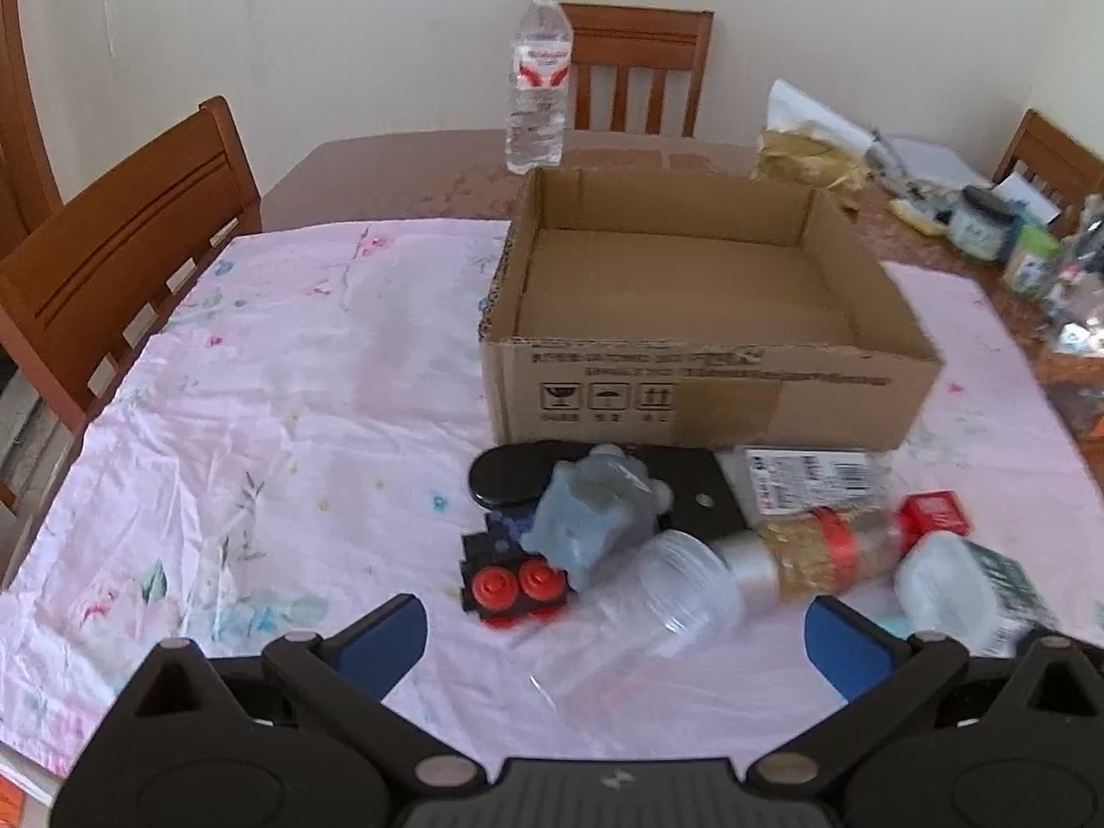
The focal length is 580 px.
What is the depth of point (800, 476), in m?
0.318
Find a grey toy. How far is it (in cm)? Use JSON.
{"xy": [604, 503], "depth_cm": 23.0}
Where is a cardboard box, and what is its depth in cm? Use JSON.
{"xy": [655, 306], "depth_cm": 40.6}
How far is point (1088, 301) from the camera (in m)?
0.356
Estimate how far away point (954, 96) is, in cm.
113.6
